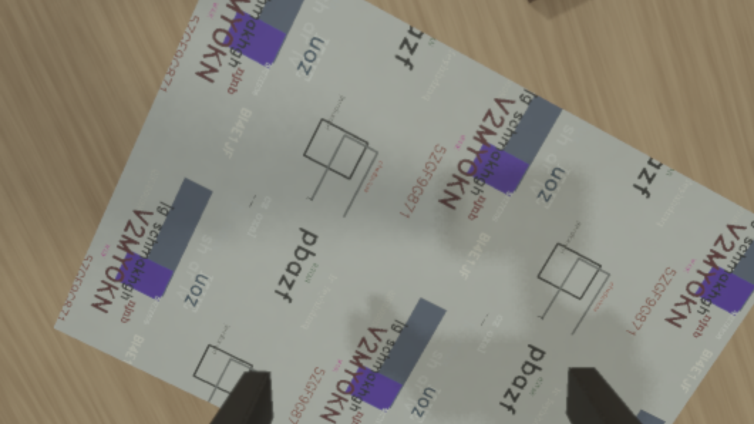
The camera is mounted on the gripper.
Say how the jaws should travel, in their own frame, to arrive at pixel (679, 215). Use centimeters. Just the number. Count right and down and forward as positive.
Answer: [+12.8, -1.7, +10.9]
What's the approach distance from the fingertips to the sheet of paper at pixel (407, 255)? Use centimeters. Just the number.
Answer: 11.0
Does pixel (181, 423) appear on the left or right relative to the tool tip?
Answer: left
